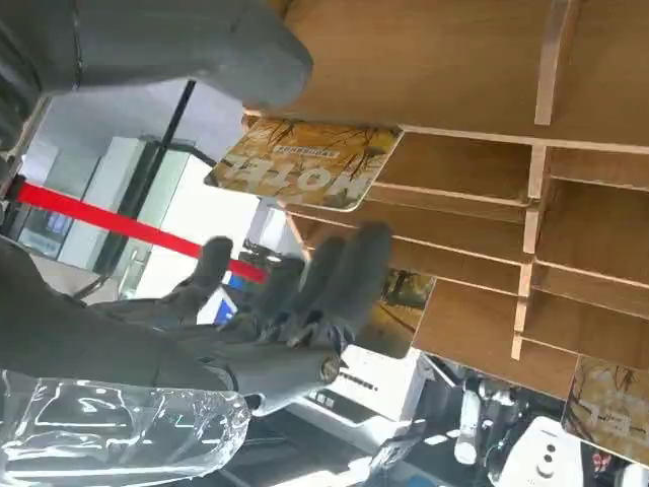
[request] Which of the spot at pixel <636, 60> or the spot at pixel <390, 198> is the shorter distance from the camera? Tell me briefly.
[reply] The nearer one is the spot at pixel <636, 60>.
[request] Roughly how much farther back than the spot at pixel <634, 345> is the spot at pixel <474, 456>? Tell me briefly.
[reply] That's about 179.0cm.
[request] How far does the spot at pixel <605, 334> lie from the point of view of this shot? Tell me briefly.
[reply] About 17.2cm.
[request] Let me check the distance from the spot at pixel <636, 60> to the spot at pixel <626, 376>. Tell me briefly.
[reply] I'd say 11.5cm.
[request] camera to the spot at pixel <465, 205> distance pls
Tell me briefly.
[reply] Approximately 15.7cm.
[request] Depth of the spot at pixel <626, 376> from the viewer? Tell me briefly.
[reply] 16.6cm or so.
